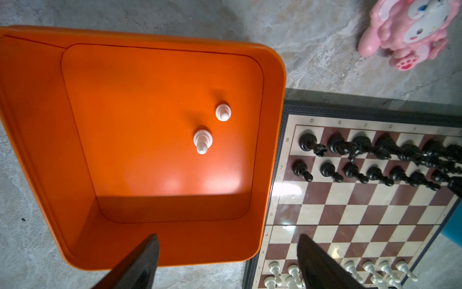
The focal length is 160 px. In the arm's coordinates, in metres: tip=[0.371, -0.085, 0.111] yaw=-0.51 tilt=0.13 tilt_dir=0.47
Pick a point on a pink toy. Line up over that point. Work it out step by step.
Pink toy: at (408, 26)
Going straight down, the gripper lands at: (219, 164)
Gap right in the image ≈ 0.148 m
Gap up in the image ≈ 0.119 m
Image right, in the arm's axes = (cos(yaw), sin(yaw)) = (cos(-0.51), sin(-0.51)) = (0.873, -0.488)
Image up, in the arm's axes = (-sin(yaw), cos(yaw)) = (0.488, 0.873)
Move = gap right * image right + gap up * image up = 0.148 * (0.873, -0.488) + 0.119 * (0.488, 0.873) = (0.187, 0.032) m
Goal = tip + move = (0.371, -0.085) + (0.187, 0.032) = (0.558, -0.053) m
Length of the move = sqrt(0.187^2 + 0.032^2) = 0.190 m
Already lined up (within 0.02 m)? 0.190 >= 0.02, so no
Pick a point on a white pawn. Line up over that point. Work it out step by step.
White pawn: at (202, 136)
Going straight down, the gripper lands at: (219, 164)
Gap right in the image ≈ -0.017 m
Gap up in the image ≈ 0.034 m
Image right, in the arm's axes = (cos(yaw), sin(yaw)) = (cos(-0.51), sin(-0.51)) = (0.873, -0.488)
Image up, in the arm's axes = (-sin(yaw), cos(yaw)) = (0.488, 0.873)
Move = gap right * image right + gap up * image up = -0.017 * (0.873, -0.488) + 0.034 * (0.488, 0.873) = (0.002, 0.038) m
Goal = tip + move = (0.371, -0.085) + (0.002, 0.038) = (0.373, -0.047) m
Length of the move = sqrt(0.002^2 + 0.038^2) = 0.038 m
Already lined up (within 0.02 m)? 0.038 >= 0.02, so no
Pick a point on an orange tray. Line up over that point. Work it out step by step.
Orange tray: at (108, 99)
Going straight down, the gripper lands at: (219, 164)
Gap right in the image ≈ -0.103 m
Gap up in the image ≈ 0.068 m
Image right, in the arm's axes = (cos(yaw), sin(yaw)) = (cos(-0.51), sin(-0.51)) = (0.873, -0.488)
Image up, in the arm's axes = (-sin(yaw), cos(yaw)) = (0.488, 0.873)
Move = gap right * image right + gap up * image up = -0.103 * (0.873, -0.488) + 0.068 * (0.488, 0.873) = (-0.057, 0.110) m
Goal = tip + move = (0.371, -0.085) + (-0.057, 0.110) = (0.314, 0.025) m
Length of the move = sqrt((-0.057)^2 + 0.110^2) = 0.124 m
Already lined up (within 0.02 m)? 0.124 >= 0.02, so no
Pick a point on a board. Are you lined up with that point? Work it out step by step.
Board: at (373, 222)
Going straight down, the gripper lands at: (219, 164)
Gap right in the image ≈ 0.211 m
Gap up in the image ≈ -0.088 m
Image right, in the arm's axes = (cos(yaw), sin(yaw)) = (cos(-0.51), sin(-0.51)) = (0.873, -0.488)
Image up, in the arm's axes = (-sin(yaw), cos(yaw)) = (0.488, 0.873)
Move = gap right * image right + gap up * image up = 0.211 * (0.873, -0.488) + (-0.088) * (0.488, 0.873) = (0.141, -0.180) m
Goal = tip + move = (0.371, -0.085) + (0.141, -0.180) = (0.512, -0.265) m
Length of the move = sqrt(0.141^2 + (-0.180)^2) = 0.229 m
Lined up (within 0.02 m)? 0.229 >= 0.02, so no
